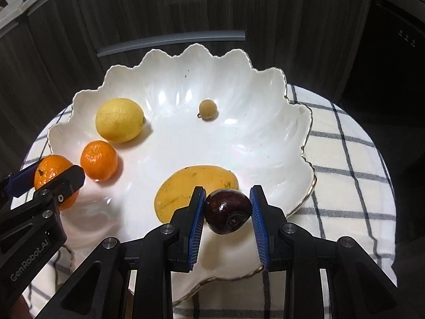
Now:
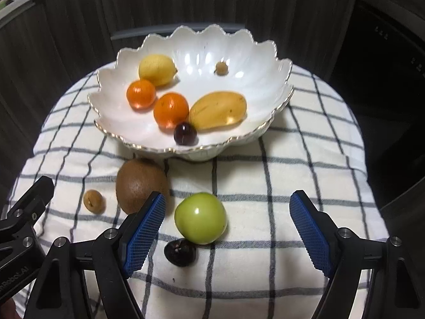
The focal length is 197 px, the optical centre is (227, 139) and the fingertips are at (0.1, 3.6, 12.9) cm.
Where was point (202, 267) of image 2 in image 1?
out of view
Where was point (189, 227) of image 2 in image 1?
out of view
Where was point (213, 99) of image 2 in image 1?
[186, 185]
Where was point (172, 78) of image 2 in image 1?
[140, 130]
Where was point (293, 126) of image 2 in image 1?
[308, 203]
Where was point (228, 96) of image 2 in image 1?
[209, 178]
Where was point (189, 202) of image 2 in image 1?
out of view
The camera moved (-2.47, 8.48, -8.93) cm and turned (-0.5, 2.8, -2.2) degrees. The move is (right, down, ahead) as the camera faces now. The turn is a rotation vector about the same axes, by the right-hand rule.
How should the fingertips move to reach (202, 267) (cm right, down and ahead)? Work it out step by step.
Match in image 1: out of view, so can't triangulate
Estimated depth ≈ 16.0 cm
Right of the camera ≈ -2.4 cm
Down from the camera ≈ 12.4 cm
Offset = (right, down, depth) − fingertips = (-2.4, 12.4, 16.0) − (0.1, 3.6, 12.9) = (-2.5, 8.8, 3.1) cm
Would the fingertips close on that exact spot? no
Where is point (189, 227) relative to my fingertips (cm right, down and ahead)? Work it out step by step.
Match in image 1: out of view, so can't triangulate
Estimated depth ≈ 15.2 cm
Right of the camera ≈ -3.2 cm
Down from the camera ≈ 7.4 cm
Offset = (right, down, depth) − fingertips = (-3.2, 7.4, 15.2) − (0.1, 3.6, 12.9) = (-3.3, 3.8, 2.3) cm
Would the fingertips close on that exact spot? no
